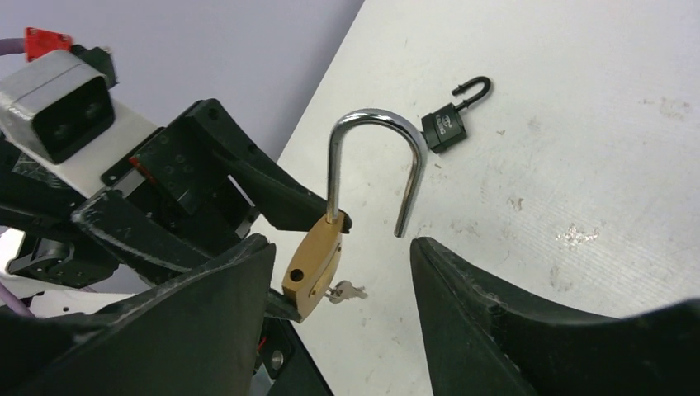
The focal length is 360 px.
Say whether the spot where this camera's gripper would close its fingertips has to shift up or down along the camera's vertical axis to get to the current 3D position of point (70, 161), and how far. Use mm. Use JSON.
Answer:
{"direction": "up", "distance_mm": 38}

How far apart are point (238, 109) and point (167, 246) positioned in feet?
2.023

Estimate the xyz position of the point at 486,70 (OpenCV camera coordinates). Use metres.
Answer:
(0.189, -0.173, 0.485)

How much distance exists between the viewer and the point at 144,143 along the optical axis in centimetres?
21.5

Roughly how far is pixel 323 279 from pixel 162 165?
0.117 metres

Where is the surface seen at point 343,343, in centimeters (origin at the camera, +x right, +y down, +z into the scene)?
(-0.5, 21.1, 51.7)

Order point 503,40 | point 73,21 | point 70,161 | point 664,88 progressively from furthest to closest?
point 73,21 → point 503,40 → point 664,88 → point 70,161

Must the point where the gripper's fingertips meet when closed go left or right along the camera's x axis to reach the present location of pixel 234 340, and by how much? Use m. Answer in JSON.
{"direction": "left", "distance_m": 0.029}

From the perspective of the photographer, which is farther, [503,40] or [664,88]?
[503,40]

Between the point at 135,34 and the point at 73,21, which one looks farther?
the point at 135,34

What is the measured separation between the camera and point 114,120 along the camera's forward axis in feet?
0.670

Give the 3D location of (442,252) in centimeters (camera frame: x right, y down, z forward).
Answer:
(3.2, 1.8, 11.9)

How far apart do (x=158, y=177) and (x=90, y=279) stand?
17.0cm

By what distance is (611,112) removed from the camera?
1.189 ft

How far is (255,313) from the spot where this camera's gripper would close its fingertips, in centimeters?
4.4

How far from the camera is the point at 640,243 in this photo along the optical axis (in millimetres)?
314

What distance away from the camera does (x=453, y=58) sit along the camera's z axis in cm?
53.2

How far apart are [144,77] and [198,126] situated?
529 millimetres

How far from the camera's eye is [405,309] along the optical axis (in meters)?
0.463

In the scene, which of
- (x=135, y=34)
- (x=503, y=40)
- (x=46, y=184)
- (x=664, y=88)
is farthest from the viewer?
(x=135, y=34)

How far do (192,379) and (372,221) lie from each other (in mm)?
481

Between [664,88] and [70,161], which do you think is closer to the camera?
[70,161]

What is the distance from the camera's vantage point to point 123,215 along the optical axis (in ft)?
0.590

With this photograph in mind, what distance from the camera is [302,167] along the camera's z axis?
0.731 metres

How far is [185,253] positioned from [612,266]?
356 mm

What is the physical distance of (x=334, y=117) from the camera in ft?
2.297

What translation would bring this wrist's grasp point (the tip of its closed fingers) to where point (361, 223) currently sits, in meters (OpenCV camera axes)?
(0.026, 0.022, 0.415)
